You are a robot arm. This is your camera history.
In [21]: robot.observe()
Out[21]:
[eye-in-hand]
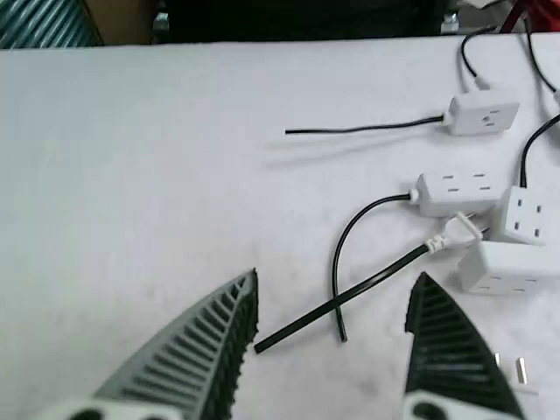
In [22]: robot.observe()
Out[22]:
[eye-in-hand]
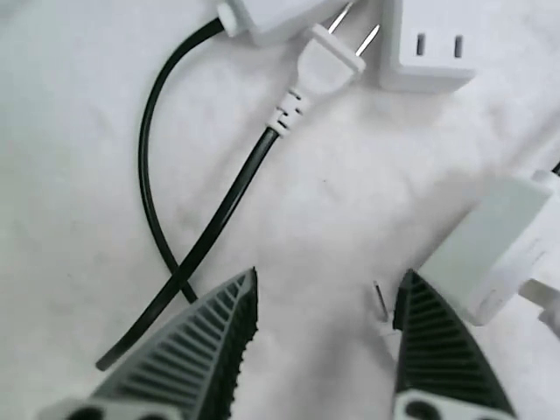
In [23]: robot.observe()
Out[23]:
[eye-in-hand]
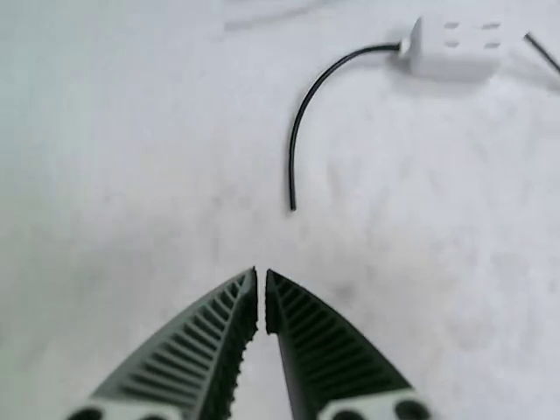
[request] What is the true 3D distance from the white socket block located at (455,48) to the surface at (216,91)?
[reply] 0.119 m
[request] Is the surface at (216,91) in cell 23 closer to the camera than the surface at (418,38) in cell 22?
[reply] no
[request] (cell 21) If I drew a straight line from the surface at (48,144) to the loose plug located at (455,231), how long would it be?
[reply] 0.272 m
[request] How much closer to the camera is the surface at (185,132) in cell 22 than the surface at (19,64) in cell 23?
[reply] 0.068 m
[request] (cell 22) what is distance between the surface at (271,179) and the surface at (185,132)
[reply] 0.034 m
